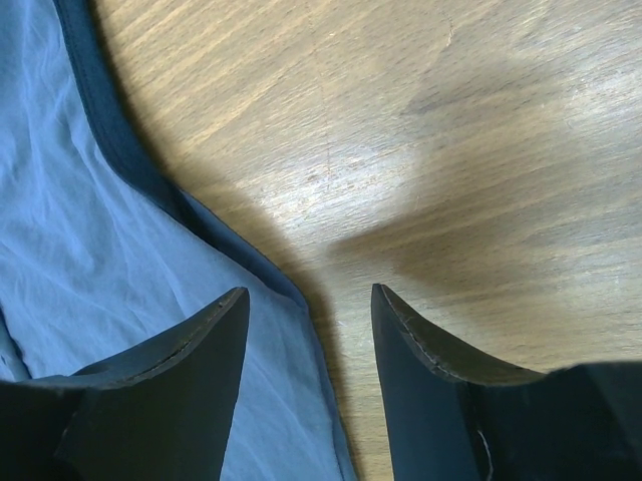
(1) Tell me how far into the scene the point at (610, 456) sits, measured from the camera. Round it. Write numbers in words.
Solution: three centimetres
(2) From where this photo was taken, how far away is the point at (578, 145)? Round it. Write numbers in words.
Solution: thirteen centimetres
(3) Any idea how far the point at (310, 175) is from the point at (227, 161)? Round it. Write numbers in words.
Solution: four centimetres
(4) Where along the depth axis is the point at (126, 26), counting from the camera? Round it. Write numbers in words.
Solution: nineteen centimetres
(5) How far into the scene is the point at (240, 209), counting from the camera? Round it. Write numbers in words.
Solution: nineteen centimetres
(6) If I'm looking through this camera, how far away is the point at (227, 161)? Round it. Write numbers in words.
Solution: eighteen centimetres
